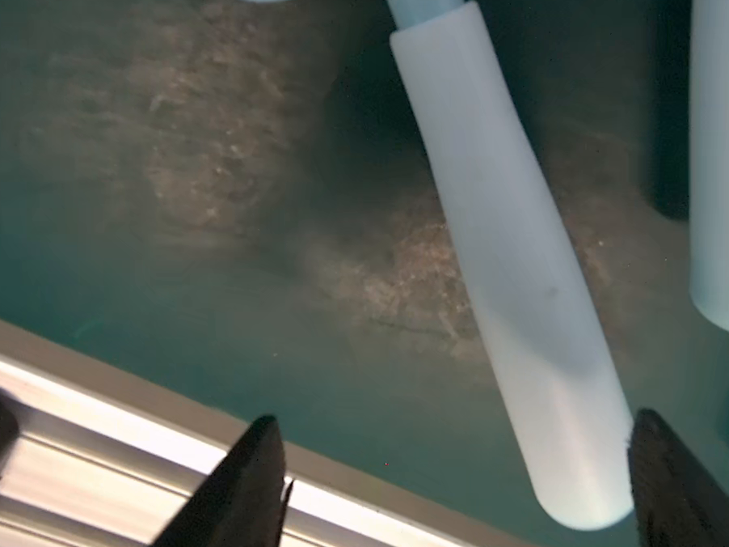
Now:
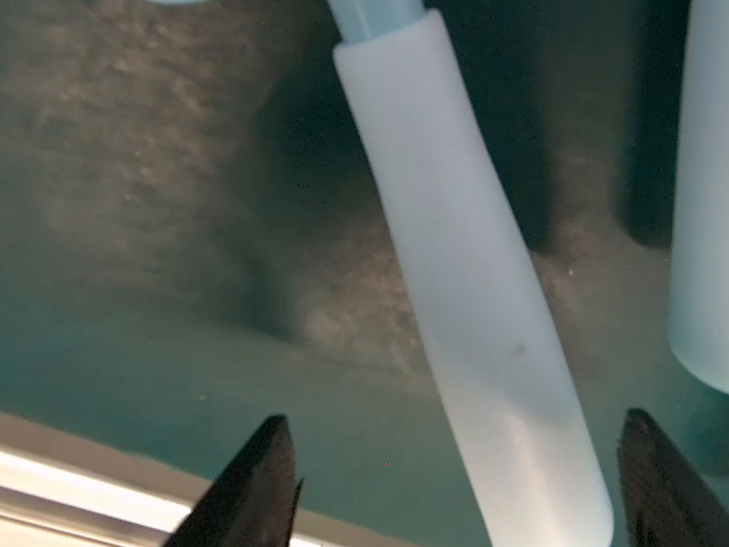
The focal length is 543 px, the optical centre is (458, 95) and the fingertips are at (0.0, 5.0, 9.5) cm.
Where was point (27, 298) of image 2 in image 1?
[136, 259]
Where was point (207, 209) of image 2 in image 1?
[283, 180]
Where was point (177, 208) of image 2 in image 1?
[259, 180]
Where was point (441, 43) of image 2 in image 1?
[479, 28]
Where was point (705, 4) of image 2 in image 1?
out of view
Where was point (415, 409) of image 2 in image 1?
[462, 372]
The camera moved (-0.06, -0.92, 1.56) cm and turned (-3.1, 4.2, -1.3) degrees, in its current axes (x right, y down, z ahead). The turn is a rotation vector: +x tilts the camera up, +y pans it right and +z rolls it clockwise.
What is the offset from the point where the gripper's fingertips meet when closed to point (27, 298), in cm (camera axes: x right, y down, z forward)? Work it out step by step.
Same point in image 1: (136, 259)
Lens distortion: small
Corrected for the turn = (136, 259) rotated by (3.1, -4.2, 1.3) degrees = (82, 226)
Shift in y = 226 − 298 = -72 px
Pixels from centre = 226 − 95 = 131 px
Depth = (focal length × move down − pixels from centre × move ahead) ÷ shift = (543 × (-0.92) − 131 × 1.56) ÷ (-72) = (-499.56 − 204.36) ÷ (-72) = -703.92 ÷ (-72) = 9.8 cm
Right of the camera ≈ -7.8 cm
Down from the camera ≈ 3.4 cm
From the fingertips = (right, down, depth) − fingertips = (-7.8, 3.4, 9.8) − (0.0, 5.0, 9.5) = (-7.8, -1.6, 0.3) cm
Between the fingers? no
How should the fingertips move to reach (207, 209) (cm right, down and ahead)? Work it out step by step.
Same point in image 1: (283, 180)
Lens distortion: small
Corrected for the turn = (283, 180) rotated by (3.1, -4.2, 1.3) degrees = (238, 147)
Shift in y = 147 − 209 = -62 px
Pixels from centre = 147 − 95 = 52 px
Depth = (focal length × move down − pixels from centre × move ahead) ÷ shift = (543 × (-0.92) − 52 × 1.56) ÷ (-62) = (-499.56 − 81.12) ÷ (-62) = -580.68 ÷ (-62) = 9.4 cm
Right of the camera ≈ -4.3 cm
Down from the camera ≈ 1.8 cm
From the fingertips = (right, down, depth) − fingertips = (-4.3, 1.8, 9.4) − (0.0, 5.0, 9.5) = (-4.3, -3.2, -0.1) cm
Between the fingers? no
